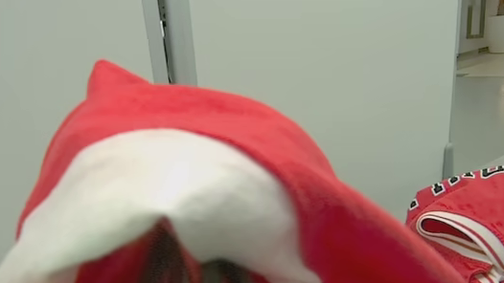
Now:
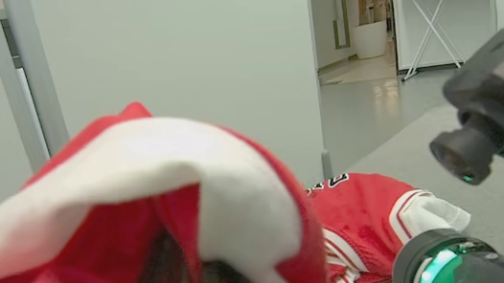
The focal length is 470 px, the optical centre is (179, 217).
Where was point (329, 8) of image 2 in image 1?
out of view
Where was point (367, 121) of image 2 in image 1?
[492, 122]
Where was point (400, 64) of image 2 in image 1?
out of view
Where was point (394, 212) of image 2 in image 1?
out of view
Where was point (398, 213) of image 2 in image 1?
out of view
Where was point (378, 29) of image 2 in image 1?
out of view
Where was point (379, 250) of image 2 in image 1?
out of view
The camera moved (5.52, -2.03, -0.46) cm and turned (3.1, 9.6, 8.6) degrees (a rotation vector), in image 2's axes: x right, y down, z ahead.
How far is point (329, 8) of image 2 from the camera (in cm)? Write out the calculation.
Match in image 1: out of view, so can't triangulate
Depth ≈ 437.6 cm
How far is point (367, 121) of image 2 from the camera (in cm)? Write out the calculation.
Match in image 1: (492, 122)
Lens distortion: too large to triangulate
Depth ≈ 275.7 cm
